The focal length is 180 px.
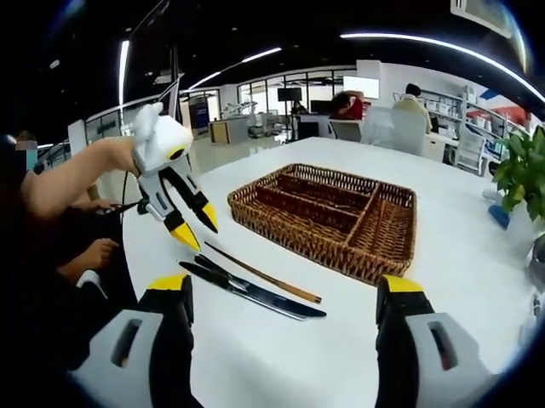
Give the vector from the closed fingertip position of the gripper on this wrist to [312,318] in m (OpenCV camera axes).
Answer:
(0.025, 0.088, 0.052)

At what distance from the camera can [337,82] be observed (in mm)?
4308

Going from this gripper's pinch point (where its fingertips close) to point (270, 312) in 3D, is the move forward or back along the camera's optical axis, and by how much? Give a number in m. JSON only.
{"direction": "forward", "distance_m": 0.062}

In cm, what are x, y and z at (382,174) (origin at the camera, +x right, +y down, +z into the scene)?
(34.9, -8.4, 55.8)

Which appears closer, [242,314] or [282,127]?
[242,314]

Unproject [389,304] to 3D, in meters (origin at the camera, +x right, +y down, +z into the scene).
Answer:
(0.052, 0.052, 0.065)

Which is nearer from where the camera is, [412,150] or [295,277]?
[295,277]

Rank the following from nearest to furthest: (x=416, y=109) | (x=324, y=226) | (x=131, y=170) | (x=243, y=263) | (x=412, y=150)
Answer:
(x=131, y=170) < (x=243, y=263) < (x=324, y=226) < (x=412, y=150) < (x=416, y=109)

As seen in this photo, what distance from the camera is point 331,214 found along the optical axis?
12.36 inches

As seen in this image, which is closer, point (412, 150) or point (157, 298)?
point (157, 298)

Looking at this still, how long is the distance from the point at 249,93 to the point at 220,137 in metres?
2.034

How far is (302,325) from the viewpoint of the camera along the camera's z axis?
17.2 cm

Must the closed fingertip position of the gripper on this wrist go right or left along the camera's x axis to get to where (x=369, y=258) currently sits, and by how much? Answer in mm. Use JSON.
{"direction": "right", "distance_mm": 98}

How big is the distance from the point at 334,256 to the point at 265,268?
0.104 m

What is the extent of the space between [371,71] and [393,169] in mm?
4672

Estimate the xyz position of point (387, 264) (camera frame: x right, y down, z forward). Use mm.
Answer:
(130, 82, 185)

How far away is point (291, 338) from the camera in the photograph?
6.11 inches

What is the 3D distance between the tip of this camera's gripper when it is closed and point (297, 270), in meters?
0.137

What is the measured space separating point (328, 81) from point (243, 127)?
286.0 cm

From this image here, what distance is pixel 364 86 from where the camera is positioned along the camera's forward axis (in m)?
2.296

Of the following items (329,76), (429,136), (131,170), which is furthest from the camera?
(329,76)

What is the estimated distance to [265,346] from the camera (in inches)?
5.73

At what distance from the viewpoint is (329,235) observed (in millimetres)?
307

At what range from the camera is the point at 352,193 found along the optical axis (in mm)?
362

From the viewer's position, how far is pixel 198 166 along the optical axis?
3.281 meters

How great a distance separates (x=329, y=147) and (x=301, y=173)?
1.629 ft

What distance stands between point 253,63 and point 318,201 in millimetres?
5437
